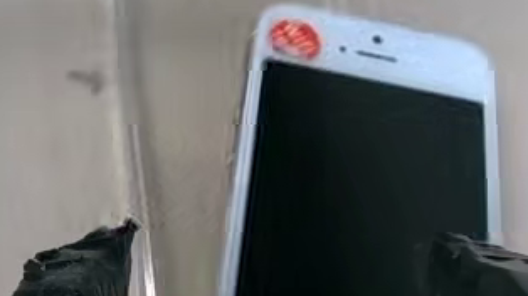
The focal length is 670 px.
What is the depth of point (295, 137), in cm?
14.0
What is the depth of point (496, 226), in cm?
14.2
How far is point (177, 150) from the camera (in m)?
0.146
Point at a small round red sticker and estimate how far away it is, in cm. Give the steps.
Pixel: (295, 37)
Edges: (270, 29), (320, 46)
Size in the image = sqrt((320 - 270)**2 + (46 - 29)**2) = 53 px
True size ~ 1.2 cm
Depth = focal length * true size / size in the image = 670 * 1.2 / 53 = 15.2 cm
